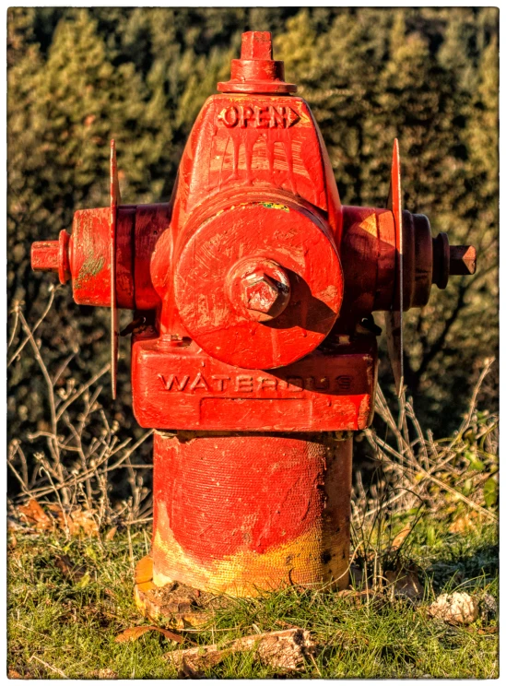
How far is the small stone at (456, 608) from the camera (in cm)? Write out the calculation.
Endpoints: (428, 609), (479, 609)
True size ≈ 16.7 cm
Size in the image = 479 − 428 = 51 px
Focal length ≈ 1060 px
Depth = focal length × true size / size in the image = 1060 × 16.7 / 51 = 347.1 cm
